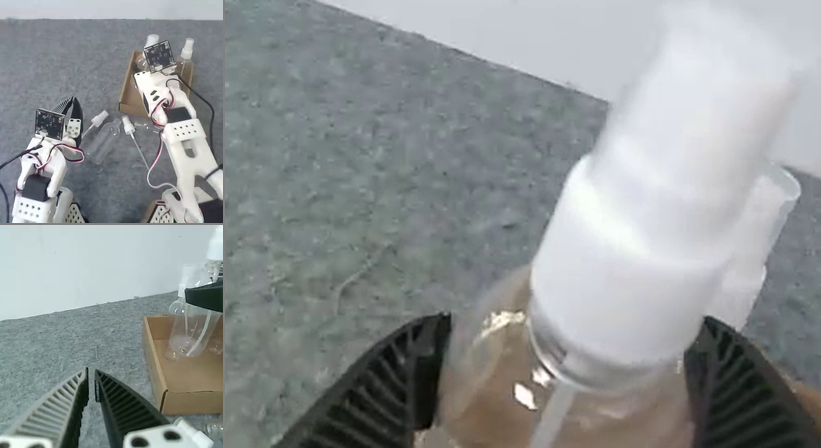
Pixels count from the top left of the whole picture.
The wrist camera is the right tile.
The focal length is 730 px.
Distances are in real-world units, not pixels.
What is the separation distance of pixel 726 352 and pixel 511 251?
0.29m

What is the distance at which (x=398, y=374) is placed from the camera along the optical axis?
0.12 meters

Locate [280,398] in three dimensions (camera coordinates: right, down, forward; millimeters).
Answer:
(-103, 74, 329)

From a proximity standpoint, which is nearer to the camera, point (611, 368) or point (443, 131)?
point (611, 368)

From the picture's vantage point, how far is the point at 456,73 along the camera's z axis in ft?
1.68

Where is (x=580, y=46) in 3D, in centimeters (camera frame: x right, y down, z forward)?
(4.2, -13.1, 52.9)

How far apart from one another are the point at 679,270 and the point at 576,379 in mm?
27

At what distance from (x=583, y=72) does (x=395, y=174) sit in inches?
6.98

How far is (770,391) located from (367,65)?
1.441 ft

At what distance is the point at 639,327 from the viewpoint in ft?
0.37

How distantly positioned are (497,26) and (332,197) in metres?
0.20

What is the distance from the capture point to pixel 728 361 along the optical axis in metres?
0.12

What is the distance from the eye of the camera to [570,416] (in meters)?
0.12

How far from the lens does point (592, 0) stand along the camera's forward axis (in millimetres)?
503

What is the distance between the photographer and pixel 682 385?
0.410ft

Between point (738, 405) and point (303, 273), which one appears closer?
point (738, 405)

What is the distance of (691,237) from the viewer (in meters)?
0.10

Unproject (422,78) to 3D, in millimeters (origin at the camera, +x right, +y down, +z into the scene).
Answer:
(-68, -100, 504)

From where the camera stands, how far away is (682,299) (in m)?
0.11

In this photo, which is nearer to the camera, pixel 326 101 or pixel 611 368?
pixel 611 368

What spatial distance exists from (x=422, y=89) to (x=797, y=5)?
253 mm
